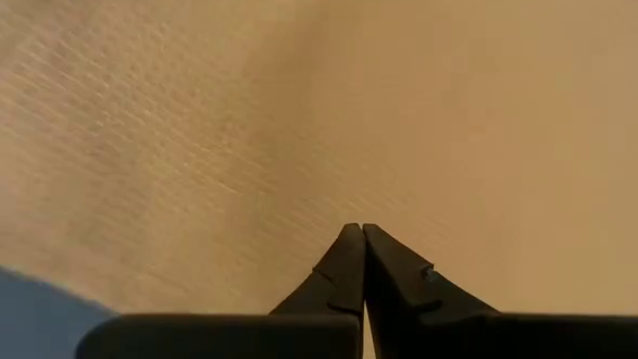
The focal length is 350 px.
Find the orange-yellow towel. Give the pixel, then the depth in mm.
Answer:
[309, 116], 125 mm

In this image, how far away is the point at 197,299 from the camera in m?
0.122

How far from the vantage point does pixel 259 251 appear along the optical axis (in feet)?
0.412

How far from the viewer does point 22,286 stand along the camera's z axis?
110 millimetres

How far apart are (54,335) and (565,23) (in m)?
0.224

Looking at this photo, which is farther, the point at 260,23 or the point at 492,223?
the point at 492,223

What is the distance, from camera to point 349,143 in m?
0.129

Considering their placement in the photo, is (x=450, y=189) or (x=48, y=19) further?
(x=450, y=189)

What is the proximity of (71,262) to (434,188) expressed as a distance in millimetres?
129

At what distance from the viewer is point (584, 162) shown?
6.09 inches

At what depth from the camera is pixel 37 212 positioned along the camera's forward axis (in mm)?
109

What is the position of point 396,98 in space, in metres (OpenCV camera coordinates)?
(0.029, -0.030, 0.131)

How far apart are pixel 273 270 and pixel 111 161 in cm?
6.4

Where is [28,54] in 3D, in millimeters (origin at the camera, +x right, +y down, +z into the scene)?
(-84, -36, 105)

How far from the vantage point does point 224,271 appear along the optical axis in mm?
123

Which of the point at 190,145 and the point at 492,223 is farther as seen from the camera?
the point at 492,223

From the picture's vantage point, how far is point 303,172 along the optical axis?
0.126 m

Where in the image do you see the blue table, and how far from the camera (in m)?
(25, 313), 0.111 m

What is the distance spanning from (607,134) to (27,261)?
0.232 metres
